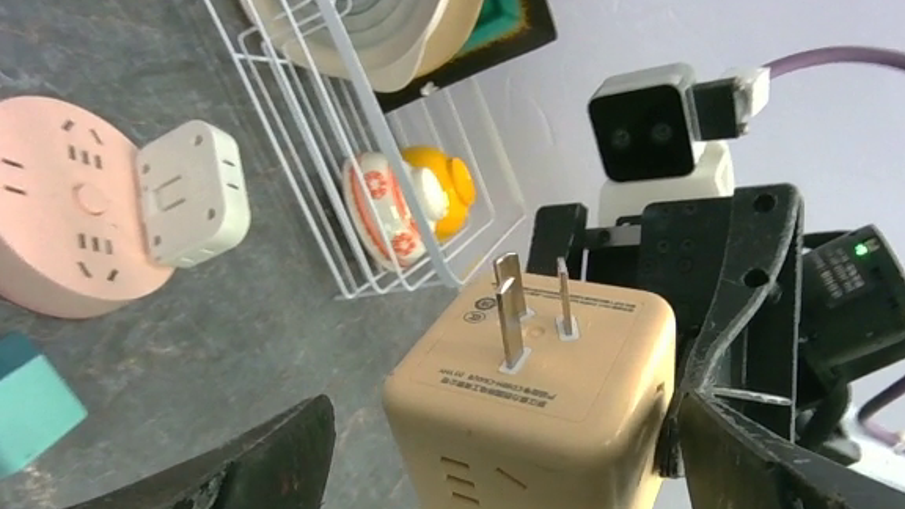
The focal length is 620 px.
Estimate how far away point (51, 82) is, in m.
0.32
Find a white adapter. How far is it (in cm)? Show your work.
Position in the image: (194, 192)
Endpoints: (179, 126), (204, 259)
Apparent span = √((204 − 179)² + (259 − 126)²) = 135 px
Physical span ≈ 6.8 cm
Depth = focal length × physical span / apparent span = 620 × 6.8 / 135 = 31.2 cm
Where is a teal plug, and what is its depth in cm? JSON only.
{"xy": [40, 409], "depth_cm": 24.3}
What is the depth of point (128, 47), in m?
0.38
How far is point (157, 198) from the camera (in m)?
0.31
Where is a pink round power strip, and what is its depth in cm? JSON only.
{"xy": [74, 263], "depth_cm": 27.2}
